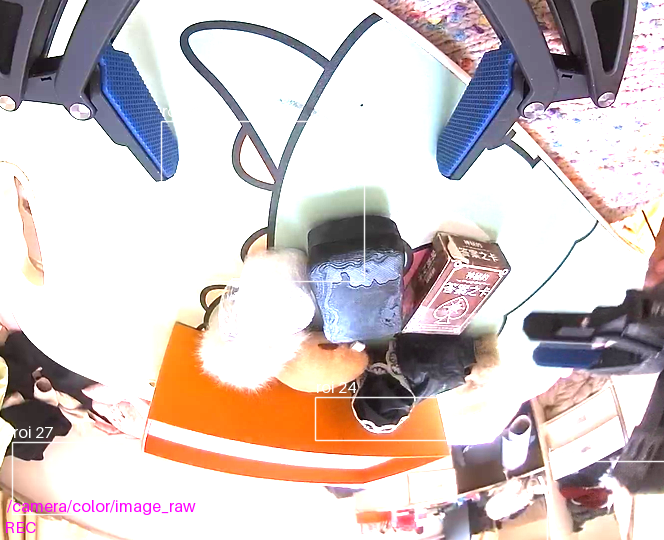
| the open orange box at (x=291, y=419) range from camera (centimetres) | 17 |
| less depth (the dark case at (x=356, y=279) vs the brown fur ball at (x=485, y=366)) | dark case |
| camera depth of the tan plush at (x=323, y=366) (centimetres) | 16 |
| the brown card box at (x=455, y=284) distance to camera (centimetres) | 14 |
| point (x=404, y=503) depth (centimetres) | 114 |
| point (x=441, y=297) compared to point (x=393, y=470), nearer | point (x=441, y=297) |
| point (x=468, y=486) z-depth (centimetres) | 141 |
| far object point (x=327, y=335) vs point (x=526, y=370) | point (x=526, y=370) |
